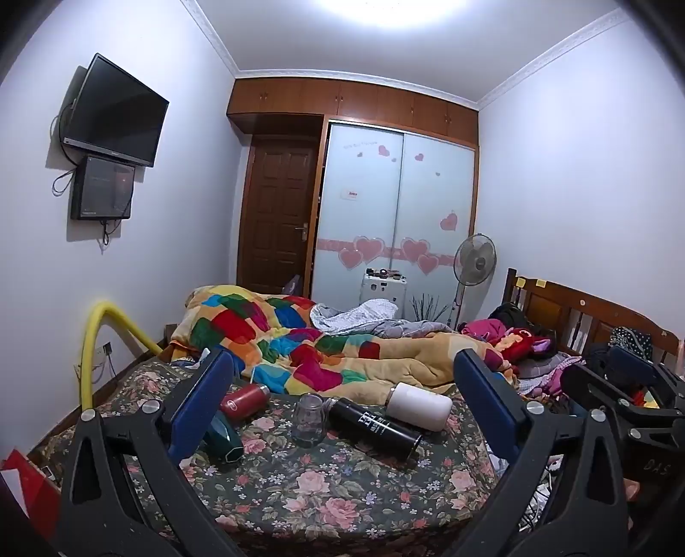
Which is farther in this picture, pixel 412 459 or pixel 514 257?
pixel 514 257

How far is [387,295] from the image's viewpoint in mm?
2108

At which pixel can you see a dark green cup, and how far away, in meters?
(225, 434), 0.364 meters

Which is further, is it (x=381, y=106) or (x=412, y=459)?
(x=381, y=106)

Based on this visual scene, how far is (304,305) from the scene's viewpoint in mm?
1349

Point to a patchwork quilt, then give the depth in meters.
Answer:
[308,342], 1.014 meters

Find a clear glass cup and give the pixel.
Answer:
[308,420]

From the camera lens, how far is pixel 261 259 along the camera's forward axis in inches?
117.34

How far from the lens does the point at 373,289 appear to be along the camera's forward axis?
2108 millimetres

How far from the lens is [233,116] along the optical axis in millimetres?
2146

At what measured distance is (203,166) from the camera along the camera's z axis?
1.942 meters

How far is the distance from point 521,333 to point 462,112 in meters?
2.278

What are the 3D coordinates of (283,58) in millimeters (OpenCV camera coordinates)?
(-553, -2002, 1765)

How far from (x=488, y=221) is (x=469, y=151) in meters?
0.788

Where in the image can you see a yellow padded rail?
(92, 342)

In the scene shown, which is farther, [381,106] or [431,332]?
[381,106]

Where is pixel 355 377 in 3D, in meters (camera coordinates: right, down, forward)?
(0.041, 0.346, 0.852)

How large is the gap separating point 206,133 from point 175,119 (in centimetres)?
53.7

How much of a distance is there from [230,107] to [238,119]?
0.177 meters

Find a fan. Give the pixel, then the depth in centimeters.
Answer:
[473,259], 188.0 centimeters

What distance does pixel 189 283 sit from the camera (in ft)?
6.640

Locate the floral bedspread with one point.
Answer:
(325,492)

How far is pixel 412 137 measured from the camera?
2.220m
